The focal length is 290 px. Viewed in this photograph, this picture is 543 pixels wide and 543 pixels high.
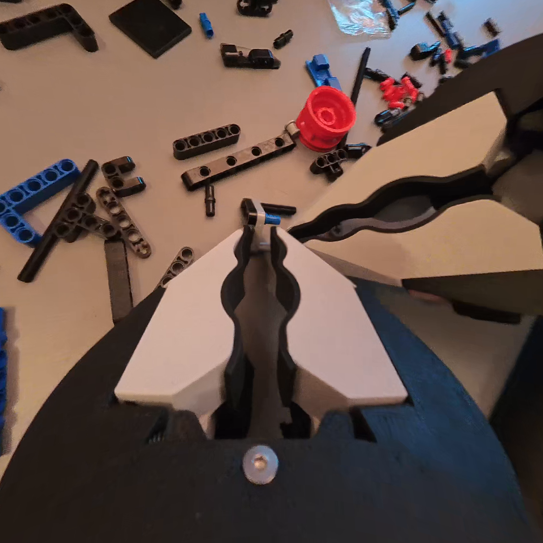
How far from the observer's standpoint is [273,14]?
192mm

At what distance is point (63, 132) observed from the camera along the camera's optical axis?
13.8 cm

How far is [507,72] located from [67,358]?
19.7 cm

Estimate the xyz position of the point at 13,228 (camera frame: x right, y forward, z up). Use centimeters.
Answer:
(-10.9, 11.9, 1.8)

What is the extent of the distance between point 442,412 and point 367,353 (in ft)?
0.06

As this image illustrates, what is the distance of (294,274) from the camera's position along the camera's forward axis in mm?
101

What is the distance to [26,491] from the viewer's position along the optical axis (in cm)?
4.9

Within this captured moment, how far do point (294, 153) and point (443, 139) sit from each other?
0.288 ft

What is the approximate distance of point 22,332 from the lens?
4.65 inches

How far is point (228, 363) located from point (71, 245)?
0.11 m

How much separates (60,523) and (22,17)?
207 millimetres

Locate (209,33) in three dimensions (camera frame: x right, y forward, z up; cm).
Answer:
(-3.8, 17.1, 14.5)

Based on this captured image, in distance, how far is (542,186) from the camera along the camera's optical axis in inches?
4.10

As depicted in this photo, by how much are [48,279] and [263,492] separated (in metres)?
0.13

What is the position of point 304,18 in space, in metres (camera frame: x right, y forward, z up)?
(0.023, 0.200, 0.179)

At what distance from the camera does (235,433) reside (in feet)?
0.45

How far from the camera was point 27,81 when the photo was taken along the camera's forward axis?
0.449ft

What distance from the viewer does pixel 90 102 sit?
14.4cm
